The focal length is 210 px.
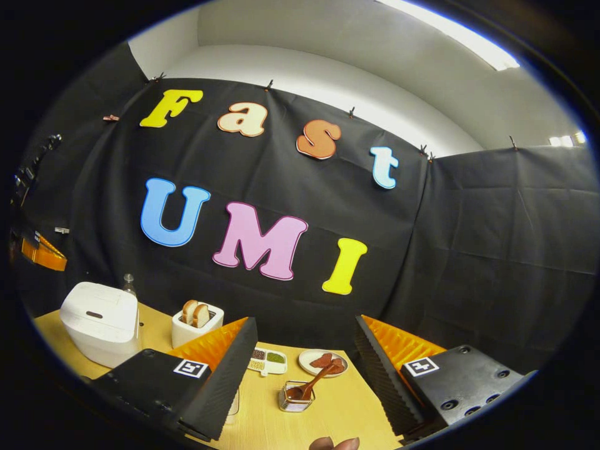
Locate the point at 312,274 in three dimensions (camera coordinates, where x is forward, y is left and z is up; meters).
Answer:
(0.857, -0.053, -0.243)

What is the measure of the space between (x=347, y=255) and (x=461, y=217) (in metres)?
0.661

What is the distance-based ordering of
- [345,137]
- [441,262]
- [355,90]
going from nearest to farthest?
[441,262] → [345,137] → [355,90]

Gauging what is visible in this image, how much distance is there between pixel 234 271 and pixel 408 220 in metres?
0.940

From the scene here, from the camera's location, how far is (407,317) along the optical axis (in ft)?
2.740

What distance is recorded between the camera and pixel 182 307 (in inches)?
28.86

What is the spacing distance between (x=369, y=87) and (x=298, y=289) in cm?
166.7

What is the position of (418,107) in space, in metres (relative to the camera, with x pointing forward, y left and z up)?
(1.257, -1.036, 1.192)

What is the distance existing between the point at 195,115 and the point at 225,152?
321 millimetres

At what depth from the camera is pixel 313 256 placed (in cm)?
86.2

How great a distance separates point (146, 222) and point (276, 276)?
25.65 inches

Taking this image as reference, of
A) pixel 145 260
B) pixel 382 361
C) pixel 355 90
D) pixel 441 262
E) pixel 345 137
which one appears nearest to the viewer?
pixel 382 361

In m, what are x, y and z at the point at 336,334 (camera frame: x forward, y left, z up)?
(0.862, -0.181, -0.620)

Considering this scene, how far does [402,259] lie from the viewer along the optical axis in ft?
3.217

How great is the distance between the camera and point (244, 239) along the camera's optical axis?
0.808 meters

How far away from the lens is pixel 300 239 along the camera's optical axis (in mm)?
855

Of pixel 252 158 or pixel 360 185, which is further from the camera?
pixel 360 185

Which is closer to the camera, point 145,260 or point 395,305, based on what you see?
point 145,260

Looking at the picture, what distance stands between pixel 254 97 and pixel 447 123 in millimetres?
1806

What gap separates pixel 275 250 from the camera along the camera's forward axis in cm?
83.0

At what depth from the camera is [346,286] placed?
889 mm

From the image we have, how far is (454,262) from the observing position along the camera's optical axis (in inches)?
29.75

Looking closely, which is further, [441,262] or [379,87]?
[379,87]
